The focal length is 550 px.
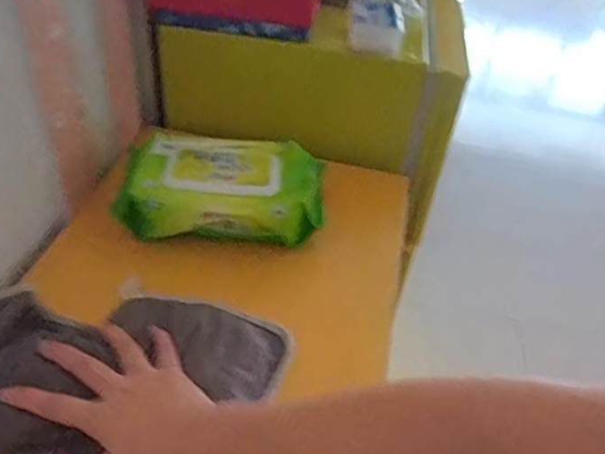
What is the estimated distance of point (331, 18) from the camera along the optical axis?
0.77 metres

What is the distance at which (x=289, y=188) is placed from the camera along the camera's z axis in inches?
22.43

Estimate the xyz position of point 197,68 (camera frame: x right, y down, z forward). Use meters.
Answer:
(-0.137, -0.205, 0.717)

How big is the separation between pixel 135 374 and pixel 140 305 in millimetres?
78

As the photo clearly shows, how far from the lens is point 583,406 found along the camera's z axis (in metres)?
0.24

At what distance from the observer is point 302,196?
0.57m

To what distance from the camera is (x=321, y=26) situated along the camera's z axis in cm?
80.9

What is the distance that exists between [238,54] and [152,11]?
0.374 feet

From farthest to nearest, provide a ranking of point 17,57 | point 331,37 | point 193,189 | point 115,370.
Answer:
1. point 331,37
2. point 193,189
3. point 17,57
4. point 115,370

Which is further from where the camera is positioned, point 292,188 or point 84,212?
point 84,212

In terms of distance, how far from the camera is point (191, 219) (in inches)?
21.54

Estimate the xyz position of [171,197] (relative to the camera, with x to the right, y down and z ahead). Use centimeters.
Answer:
(-12.9, -2.9, 54.4)

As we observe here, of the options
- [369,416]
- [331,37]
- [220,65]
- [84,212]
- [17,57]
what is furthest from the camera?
[331,37]

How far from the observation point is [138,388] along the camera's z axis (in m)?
0.41

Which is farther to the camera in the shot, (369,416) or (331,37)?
(331,37)

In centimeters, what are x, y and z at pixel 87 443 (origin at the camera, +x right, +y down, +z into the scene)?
(-15.3, 15.4, 39.2)

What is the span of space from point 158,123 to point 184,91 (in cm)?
6.3

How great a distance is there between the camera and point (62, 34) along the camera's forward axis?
518mm

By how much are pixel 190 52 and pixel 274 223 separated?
290 mm

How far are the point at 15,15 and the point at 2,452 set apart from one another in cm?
34.0

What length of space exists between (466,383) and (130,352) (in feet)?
0.91

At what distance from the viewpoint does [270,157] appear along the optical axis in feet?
1.97
